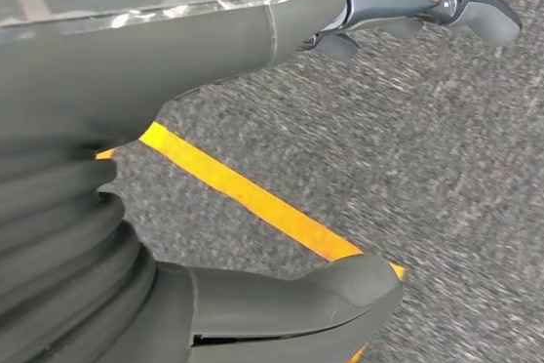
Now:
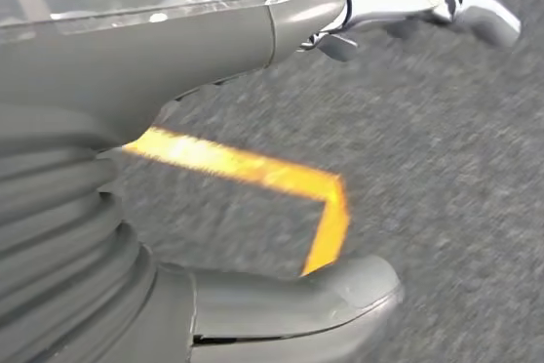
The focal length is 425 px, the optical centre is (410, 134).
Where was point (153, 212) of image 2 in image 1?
[331, 155]
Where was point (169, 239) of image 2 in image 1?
[354, 180]
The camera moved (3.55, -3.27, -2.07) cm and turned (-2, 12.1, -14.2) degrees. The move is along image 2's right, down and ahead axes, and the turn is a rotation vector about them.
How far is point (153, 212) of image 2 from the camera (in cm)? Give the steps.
Match in image 1: (331, 155)
Lens distortion: small
Without the rotation = (331, 155) rotated by (2, -12.1, 14.2) degrees = (233, 108)
Disparity in y = 108 - 212 = -104 px
Pixels from centre = 108 - 134 = -26 px
Depth = (focal length * move down - pixels from centre * move ahead) / disparity = (425 * (-3.27) - (-26) * (-2.07)) / (-104) = (-1389.75 - 53.82) / (-104) = -1443.57 / (-104) = 13.9 cm
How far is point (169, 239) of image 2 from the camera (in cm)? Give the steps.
Match in image 1: (354, 180)
Lens distortion: small
Without the rotation = (354, 180) rotated by (2, -12.1, 14.2) degrees = (251, 140)
Disparity in y = 140 - 239 = -99 px
Pixels from centre = 140 - 134 = 6 px
Depth = (focal length * move down - pixels from centre * move ahead) / disparity = (425 * (-3.27) - 6 * (-2.07)) / (-99) = (-1389.75 - (-12.42)) / (-99) = -1377.33 / (-99) = 13.9 cm
